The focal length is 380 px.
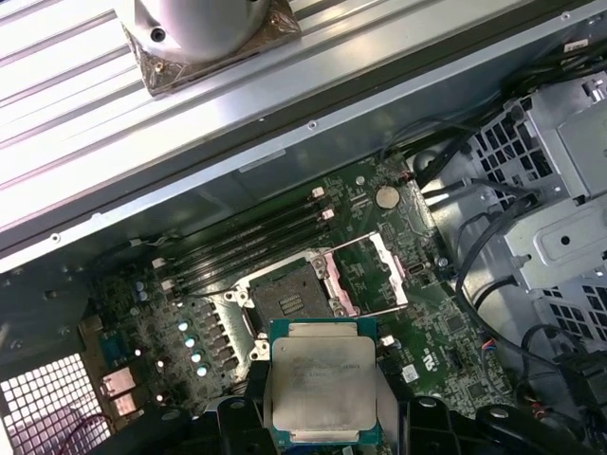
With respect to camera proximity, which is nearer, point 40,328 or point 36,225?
point 36,225

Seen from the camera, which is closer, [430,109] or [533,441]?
[533,441]

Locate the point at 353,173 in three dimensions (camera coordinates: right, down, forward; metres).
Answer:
(0.046, -0.051, 0.333)

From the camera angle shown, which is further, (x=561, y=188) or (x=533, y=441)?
(x=561, y=188)

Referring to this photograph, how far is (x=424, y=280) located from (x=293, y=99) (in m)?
0.206

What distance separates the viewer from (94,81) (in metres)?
0.367

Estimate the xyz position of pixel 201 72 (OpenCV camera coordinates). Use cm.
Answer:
(-9.6, -15.3, 36.0)

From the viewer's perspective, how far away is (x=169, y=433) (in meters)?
0.098

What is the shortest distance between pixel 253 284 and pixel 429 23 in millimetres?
298

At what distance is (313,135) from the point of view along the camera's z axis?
0.610 feet

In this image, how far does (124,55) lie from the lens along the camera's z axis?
1.213 feet

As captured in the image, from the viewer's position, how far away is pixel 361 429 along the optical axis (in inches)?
6.00

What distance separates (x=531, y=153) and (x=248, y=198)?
0.695 feet

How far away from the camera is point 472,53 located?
185 millimetres

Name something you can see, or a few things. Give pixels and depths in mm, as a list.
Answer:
- cpu cover (365, 275): 326 mm

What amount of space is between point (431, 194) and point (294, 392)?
0.807 ft

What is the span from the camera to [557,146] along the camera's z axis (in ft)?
0.823

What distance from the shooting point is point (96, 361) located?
0.301 meters
